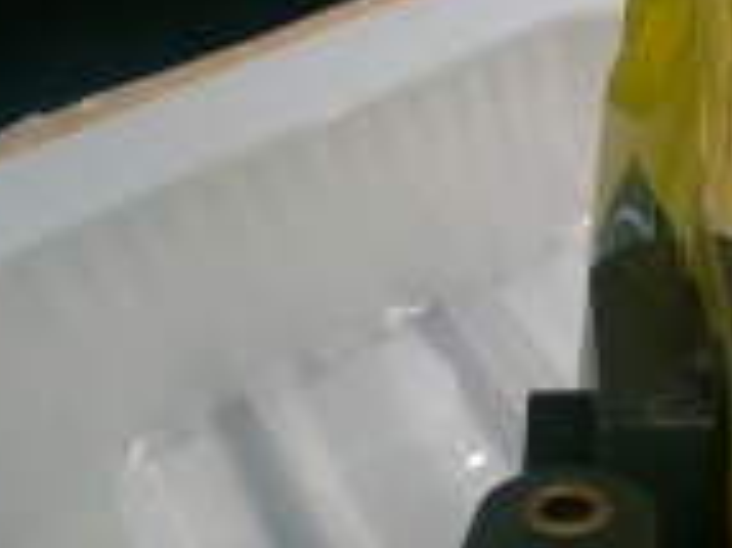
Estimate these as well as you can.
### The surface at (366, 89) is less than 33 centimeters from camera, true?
No.

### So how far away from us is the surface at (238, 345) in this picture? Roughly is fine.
39 centimeters.

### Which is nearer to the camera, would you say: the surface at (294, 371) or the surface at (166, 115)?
The surface at (294, 371).

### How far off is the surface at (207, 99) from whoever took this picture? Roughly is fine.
54 centimeters.

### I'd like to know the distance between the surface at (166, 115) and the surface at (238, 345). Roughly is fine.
18 centimeters.

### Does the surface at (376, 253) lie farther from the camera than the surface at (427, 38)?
No.

